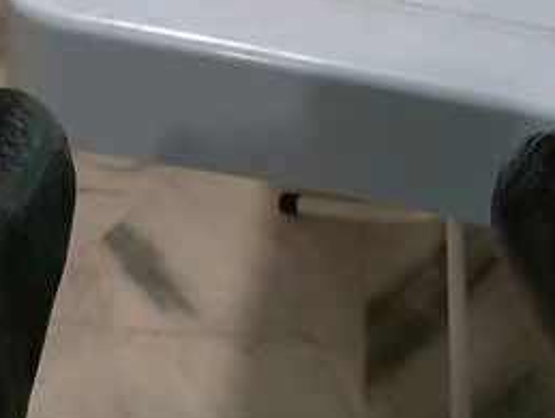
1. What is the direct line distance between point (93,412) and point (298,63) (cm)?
About 77.3 cm, straight-line.
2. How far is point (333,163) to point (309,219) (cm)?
Just about 89.1 cm.
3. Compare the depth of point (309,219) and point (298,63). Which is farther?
Farther: point (309,219)
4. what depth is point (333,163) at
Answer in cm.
Close to 22.3 cm.
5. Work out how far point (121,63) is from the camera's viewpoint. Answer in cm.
The camera is 21.2 cm from point (121,63).
